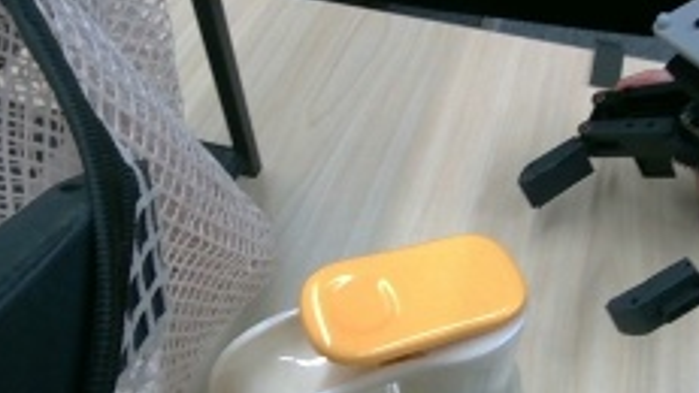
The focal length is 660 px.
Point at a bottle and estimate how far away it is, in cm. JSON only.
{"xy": [400, 355], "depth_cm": 15.2}
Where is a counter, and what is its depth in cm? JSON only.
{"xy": [406, 122], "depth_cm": 43.3}
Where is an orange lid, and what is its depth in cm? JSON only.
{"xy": [413, 297], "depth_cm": 15.2}
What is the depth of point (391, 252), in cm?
15.9
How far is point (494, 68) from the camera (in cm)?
47.1
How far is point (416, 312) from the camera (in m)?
0.15
